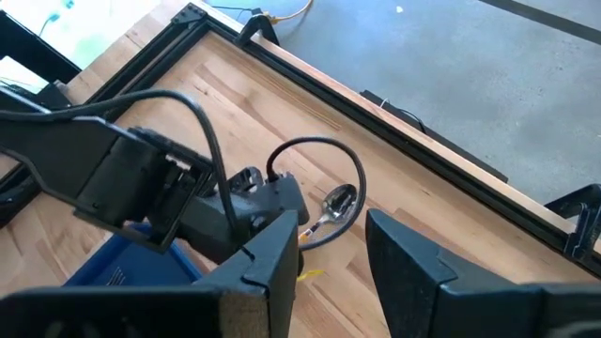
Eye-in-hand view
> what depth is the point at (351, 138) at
It's about 487 mm away.
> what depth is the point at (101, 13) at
It's about 2164 mm away.
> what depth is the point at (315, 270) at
It's about 424 mm away.
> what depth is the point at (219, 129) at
It's about 544 mm away.
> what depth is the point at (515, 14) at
It's about 1523 mm away.
